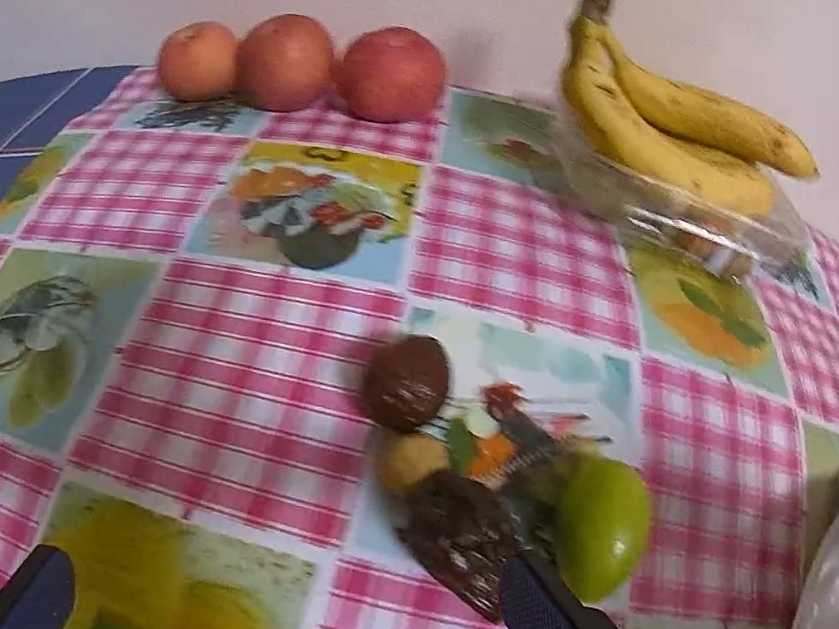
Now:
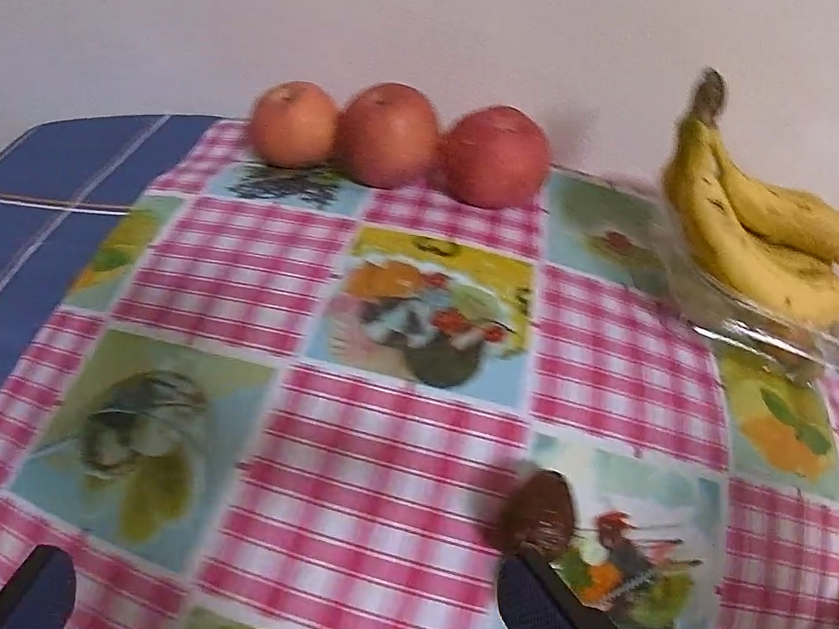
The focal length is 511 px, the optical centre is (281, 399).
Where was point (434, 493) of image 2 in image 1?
[303, 365]
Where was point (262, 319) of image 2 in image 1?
[150, 224]
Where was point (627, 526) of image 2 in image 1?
[520, 398]
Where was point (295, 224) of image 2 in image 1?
[191, 145]
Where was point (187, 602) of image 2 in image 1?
[60, 479]
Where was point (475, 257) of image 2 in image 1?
[364, 161]
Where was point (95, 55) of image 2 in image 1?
[25, 17]
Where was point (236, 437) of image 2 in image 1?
[117, 326]
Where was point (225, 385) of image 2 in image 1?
[111, 282]
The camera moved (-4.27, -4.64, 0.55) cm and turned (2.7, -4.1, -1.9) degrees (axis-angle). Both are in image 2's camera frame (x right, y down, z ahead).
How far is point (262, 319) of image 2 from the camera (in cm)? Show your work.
Same point in image 1: (150, 224)
Lens distortion: too large to triangulate
Depth: about 28.2 cm
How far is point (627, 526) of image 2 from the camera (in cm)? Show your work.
Same point in image 1: (520, 398)
Lens distortion: too large to triangulate
Depth: about 19.3 cm
